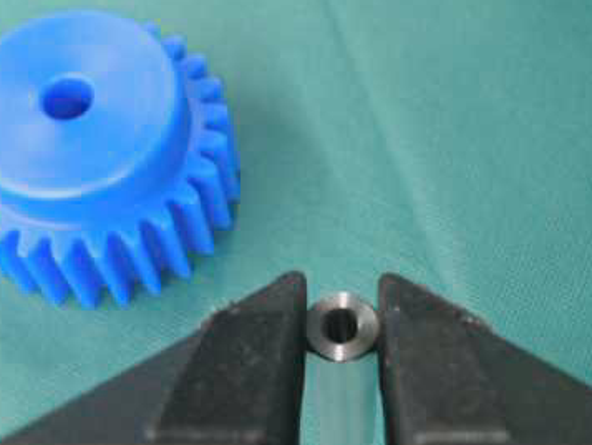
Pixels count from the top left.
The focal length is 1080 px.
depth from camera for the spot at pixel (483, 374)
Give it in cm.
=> 11.1 centimeters
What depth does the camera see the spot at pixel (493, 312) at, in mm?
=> 292 millimeters
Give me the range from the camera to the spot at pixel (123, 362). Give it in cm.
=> 29.3 centimeters
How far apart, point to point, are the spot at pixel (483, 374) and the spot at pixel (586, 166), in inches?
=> 8.5 inches
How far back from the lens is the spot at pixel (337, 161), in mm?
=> 320 millimeters
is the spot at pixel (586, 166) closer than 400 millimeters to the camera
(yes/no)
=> yes
